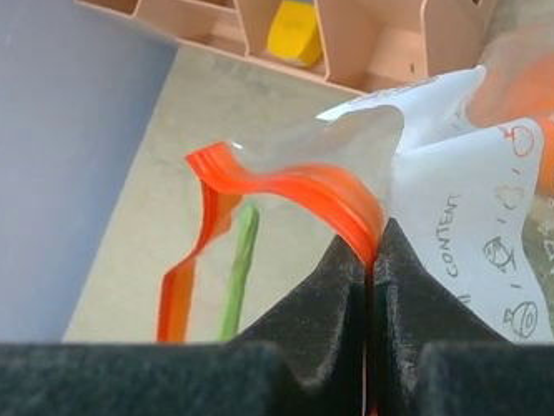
(1) how far away is point <410, 310> from the camera in this shot
A: 6.8 inches
B: 1.9 inches
C: 1.0 inches
D: 3.6 inches
Solution: D
(2) camera to point <42, 280> distance pls
A: 17.5 inches
B: 12.1 inches
C: 25.4 inches
D: 36.9 inches
Solution: C
(3) Point <323, 292> closer than point <238, 376>?
A: Yes
B: No
Solution: B
(4) Could you estimate how far point <300, 318> is from the camera?
A: 1.1 inches
B: 3.5 inches
C: 2.0 inches
D: 6.4 inches
Solution: B
